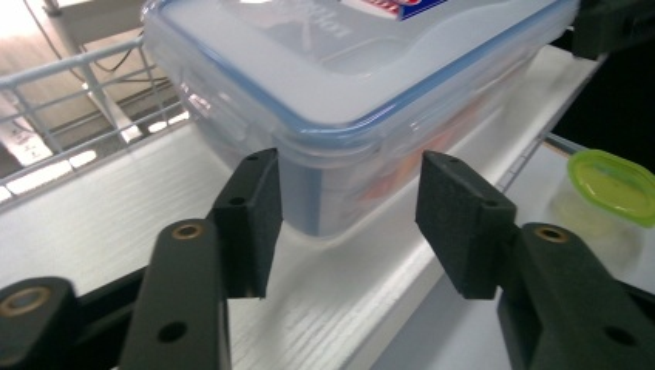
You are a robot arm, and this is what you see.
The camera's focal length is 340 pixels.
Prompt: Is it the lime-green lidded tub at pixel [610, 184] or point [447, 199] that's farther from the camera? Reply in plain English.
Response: The lime-green lidded tub at pixel [610, 184] is further away.

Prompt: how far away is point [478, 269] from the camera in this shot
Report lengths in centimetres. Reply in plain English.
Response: Roughly 8.8 centimeters.

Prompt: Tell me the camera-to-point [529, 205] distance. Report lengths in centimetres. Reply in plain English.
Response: Depth: 42.5 centimeters.

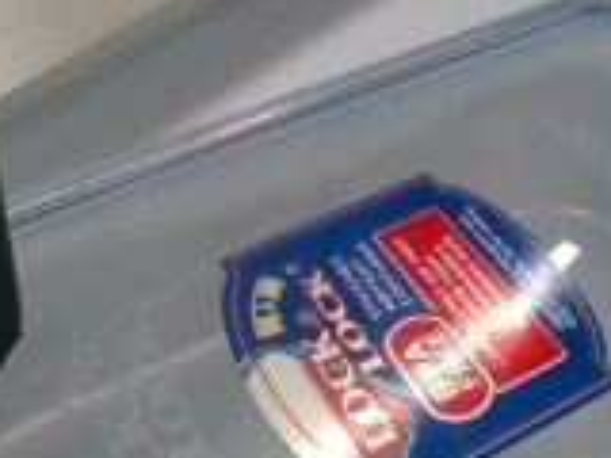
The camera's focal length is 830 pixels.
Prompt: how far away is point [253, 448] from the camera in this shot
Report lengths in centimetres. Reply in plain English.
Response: Roughly 19.5 centimeters.

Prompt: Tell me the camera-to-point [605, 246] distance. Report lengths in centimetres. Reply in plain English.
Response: Depth: 23.0 centimeters.

